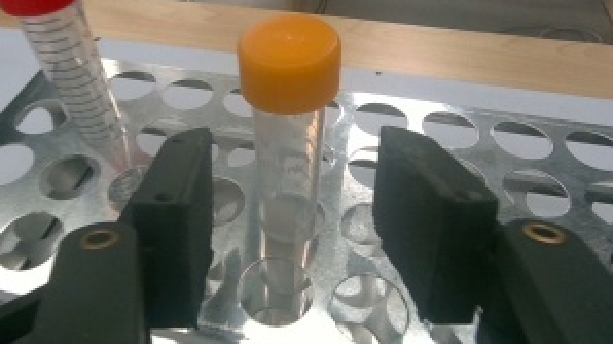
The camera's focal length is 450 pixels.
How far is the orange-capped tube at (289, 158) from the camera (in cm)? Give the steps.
Actual size ≈ 7.0 cm
Edges: (289, 15), (289, 322)
Apparent size = 322 - 15 = 307 px
Distance from the camera = focal length * actual size / apparent size = 450 * 7.0 / 307 = 10.3 cm
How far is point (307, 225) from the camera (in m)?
0.120
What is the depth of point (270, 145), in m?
0.099
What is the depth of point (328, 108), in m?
0.161
